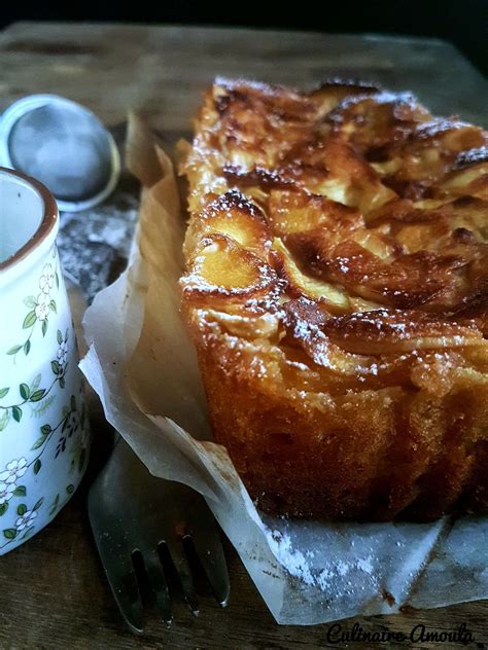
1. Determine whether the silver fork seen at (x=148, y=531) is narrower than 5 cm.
yes
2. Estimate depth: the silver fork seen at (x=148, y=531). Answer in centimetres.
Close to 23.8 cm.
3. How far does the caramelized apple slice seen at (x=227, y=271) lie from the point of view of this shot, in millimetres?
Close to 241 mm.
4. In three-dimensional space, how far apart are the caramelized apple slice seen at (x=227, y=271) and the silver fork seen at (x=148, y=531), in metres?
approx 0.064 m
